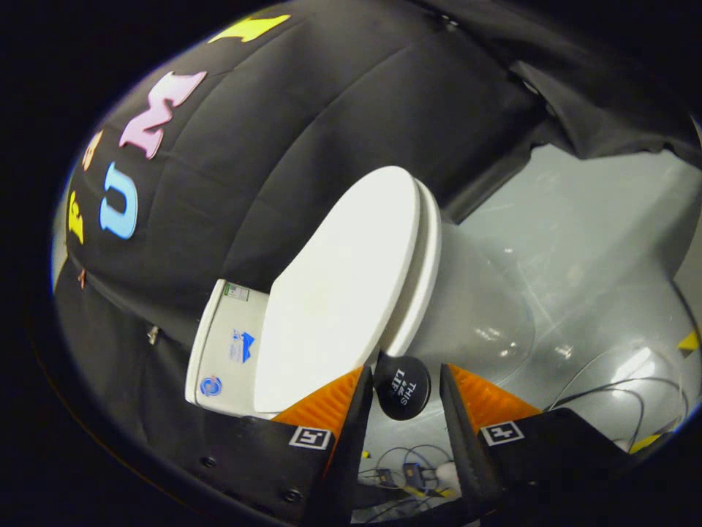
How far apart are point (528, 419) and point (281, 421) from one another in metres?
0.098

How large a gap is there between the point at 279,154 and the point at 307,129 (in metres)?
0.121

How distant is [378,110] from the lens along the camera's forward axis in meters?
0.547

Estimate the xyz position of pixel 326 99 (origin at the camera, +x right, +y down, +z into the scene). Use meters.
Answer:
(-0.112, -0.546, 0.528)

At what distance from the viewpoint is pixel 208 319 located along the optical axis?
481 mm

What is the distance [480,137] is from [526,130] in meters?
0.224

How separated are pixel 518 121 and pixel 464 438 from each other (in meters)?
0.976

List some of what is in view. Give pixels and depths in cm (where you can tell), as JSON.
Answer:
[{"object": "small black round knob", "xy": [402, 386]}, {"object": "toilet lid", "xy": [338, 293]}, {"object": "bowl", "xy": [475, 307]}, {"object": "white toilet tank", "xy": [223, 352], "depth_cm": 44.1}]

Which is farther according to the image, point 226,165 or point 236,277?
point 236,277

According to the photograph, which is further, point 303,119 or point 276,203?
point 276,203

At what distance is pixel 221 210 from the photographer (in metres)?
0.724

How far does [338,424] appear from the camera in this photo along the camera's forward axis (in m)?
0.076

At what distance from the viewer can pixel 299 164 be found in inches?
26.03

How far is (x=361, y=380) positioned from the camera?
12.2 cm

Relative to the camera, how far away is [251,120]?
0.535m

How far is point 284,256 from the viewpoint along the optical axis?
87.3 cm

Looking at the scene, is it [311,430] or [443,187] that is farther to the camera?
[443,187]

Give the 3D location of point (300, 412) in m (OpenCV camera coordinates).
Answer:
(-0.028, 0.077, 0.086)
